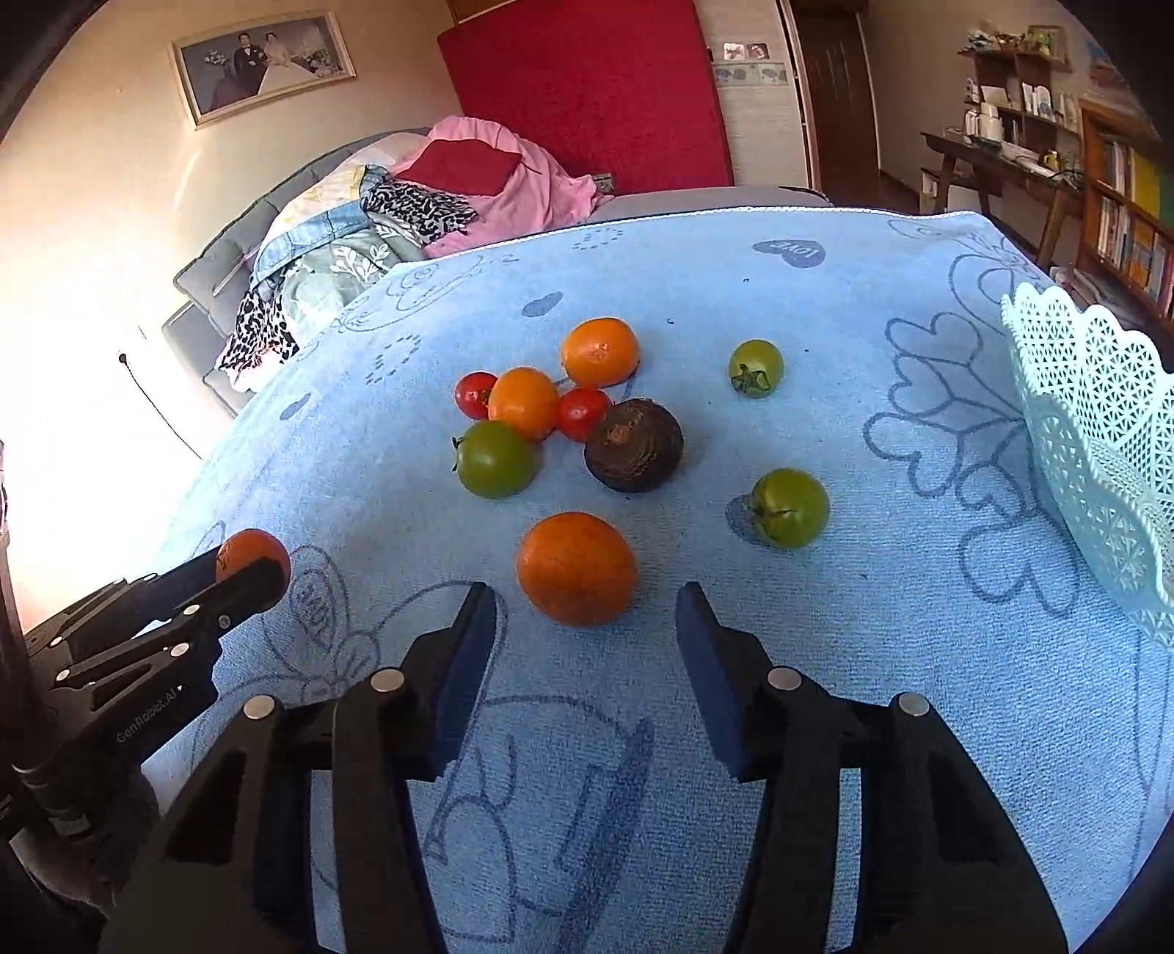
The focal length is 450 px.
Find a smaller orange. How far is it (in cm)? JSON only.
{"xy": [601, 352], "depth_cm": 22.7}
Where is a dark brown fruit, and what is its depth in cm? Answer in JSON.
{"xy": [633, 448], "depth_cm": 17.7}
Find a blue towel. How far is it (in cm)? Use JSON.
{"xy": [588, 820], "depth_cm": 10.8}
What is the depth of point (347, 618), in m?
0.181
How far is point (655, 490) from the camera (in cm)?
18.7
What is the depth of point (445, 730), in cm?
6.9
